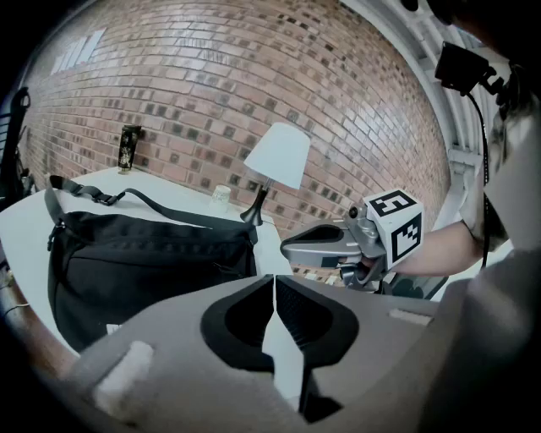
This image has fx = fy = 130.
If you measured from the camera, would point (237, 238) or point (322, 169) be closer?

point (237, 238)

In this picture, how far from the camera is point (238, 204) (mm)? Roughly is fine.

roughly 585 millimeters

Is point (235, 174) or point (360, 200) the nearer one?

point (235, 174)

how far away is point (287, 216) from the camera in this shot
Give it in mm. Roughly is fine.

roughly 657 millimeters

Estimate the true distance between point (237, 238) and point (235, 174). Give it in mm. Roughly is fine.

roughly 356 millimeters

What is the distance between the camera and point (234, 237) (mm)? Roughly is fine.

roughly 261 millimeters

